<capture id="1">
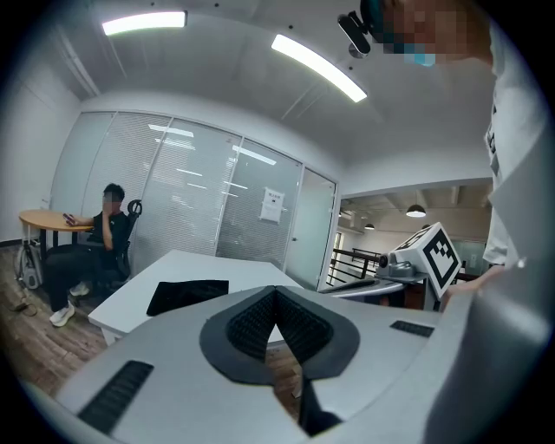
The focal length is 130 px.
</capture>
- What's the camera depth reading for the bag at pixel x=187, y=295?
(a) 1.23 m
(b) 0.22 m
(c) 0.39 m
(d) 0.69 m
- c
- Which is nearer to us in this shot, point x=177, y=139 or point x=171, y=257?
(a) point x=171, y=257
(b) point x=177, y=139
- a
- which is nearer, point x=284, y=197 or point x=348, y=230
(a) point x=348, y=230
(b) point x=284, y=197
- b
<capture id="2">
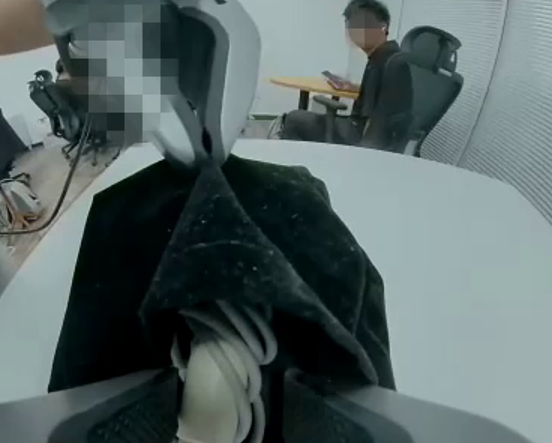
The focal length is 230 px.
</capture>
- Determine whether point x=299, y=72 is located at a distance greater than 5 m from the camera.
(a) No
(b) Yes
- a
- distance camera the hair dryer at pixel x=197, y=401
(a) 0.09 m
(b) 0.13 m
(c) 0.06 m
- c
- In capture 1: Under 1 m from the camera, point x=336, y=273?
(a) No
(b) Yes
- a
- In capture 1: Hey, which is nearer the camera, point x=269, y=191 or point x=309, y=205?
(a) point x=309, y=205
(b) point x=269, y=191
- b
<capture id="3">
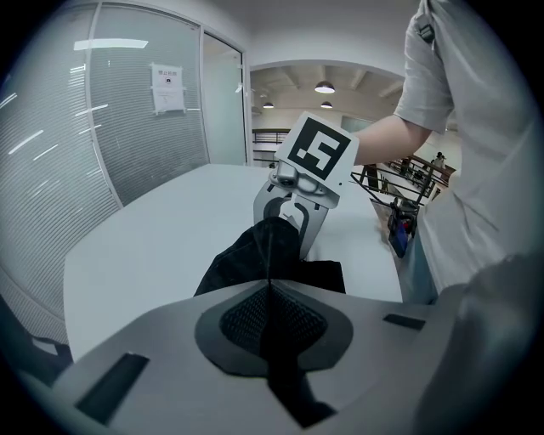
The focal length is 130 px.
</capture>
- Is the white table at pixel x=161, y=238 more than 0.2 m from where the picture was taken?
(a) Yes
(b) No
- a
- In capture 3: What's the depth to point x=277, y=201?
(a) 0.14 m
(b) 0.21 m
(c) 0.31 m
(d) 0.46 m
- b
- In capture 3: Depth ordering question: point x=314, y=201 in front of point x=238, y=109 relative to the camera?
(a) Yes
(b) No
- a
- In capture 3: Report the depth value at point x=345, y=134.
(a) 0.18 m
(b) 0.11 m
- b
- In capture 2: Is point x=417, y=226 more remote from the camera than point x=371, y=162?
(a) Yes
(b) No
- b
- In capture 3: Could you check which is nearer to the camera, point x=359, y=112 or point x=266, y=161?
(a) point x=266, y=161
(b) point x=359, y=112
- a
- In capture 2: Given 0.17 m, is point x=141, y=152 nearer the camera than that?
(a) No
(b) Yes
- a
